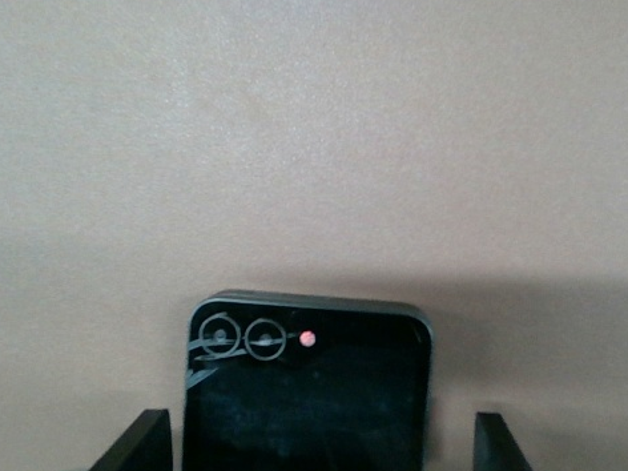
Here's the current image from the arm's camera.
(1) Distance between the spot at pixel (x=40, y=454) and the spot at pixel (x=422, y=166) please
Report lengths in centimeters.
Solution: 15.7
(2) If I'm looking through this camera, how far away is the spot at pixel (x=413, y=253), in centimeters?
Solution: 16.0
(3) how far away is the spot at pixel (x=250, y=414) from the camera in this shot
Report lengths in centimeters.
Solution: 14.9
